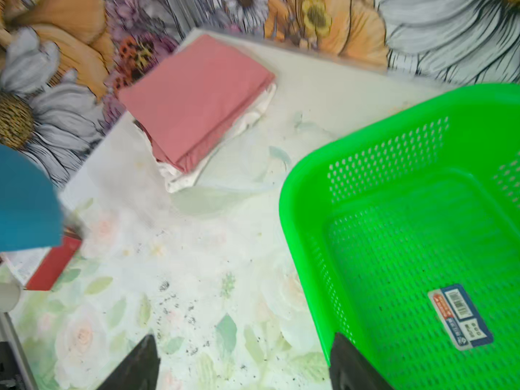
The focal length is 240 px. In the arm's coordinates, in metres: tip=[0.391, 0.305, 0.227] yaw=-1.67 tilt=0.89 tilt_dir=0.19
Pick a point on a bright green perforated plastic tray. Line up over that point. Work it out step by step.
Bright green perforated plastic tray: pixel (457, 193)
Where the gripper would land: (306, 321)
Offset right in the image ~ 0.190 m
Offset up in the image ~ 0.137 m
Image right, in the arm's axes = (cos(yaw), sin(yaw)) = (cos(-1.67), sin(-1.67)) = (-0.099, -0.995)
Image up, in the arm's axes = (-sin(yaw), cos(yaw)) = (0.995, -0.099)
Move = offset right * image right + offset up * image up = 0.190 * (-0.099, -0.995) + 0.137 * (0.995, -0.099) = (0.118, -0.203) m
Goal = tip + move = (0.391, 0.305) + (0.118, -0.203) = (0.509, 0.102) m
Length of the move = sqrt(0.118**2 + (-0.203)**2) = 0.235 m
Lined up already (within 0.02 m)? 0.235 >= 0.02, so no
